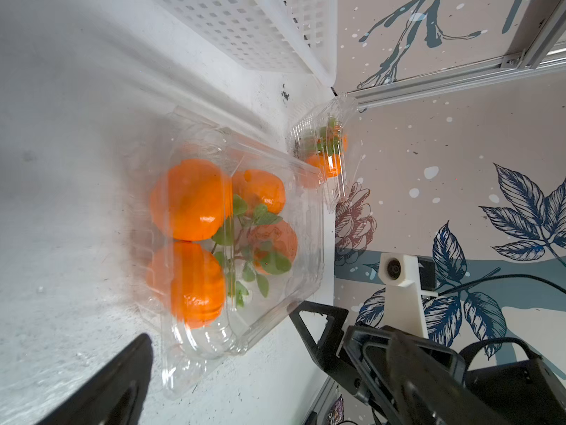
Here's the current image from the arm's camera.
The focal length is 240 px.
Camera-to-larger orange at 189,208 range? Answer: The camera sees the larger orange at 189,208 at a depth of 15.6 centimetres.
lateral/vertical alignment correction for the larger orange at 189,208 Answer: The end effector points straight at the larger orange at 189,208 after shifting 5.2 centimetres to the left and 1.7 centimetres up.
